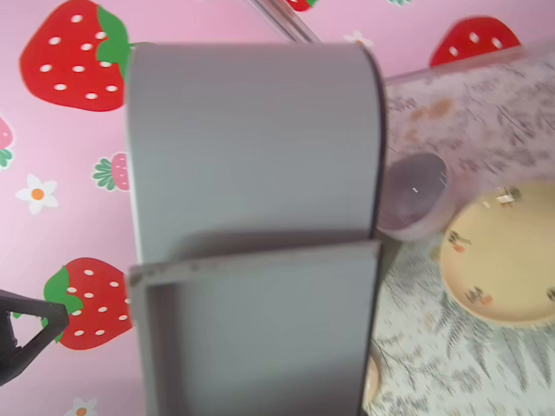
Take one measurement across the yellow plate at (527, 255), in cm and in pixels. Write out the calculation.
Physical size ≈ 14.3 cm
Opposite edges: (511, 185), (543, 321)
Apparent size = sqrt((543 - 511)^2 + (321 - 185)^2) = 140 px
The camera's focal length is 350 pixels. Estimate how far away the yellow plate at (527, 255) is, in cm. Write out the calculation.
Depth = focal length * physical size / apparent size = 350 * 14.3 / 140 = 35.8 cm
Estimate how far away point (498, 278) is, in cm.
37.2
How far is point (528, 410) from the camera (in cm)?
30.8
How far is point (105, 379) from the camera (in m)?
0.701
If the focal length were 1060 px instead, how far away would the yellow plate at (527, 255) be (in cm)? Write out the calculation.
Depth = focal length * physical size / apparent size = 1060 * 14.3 / 140 = 108.3 cm
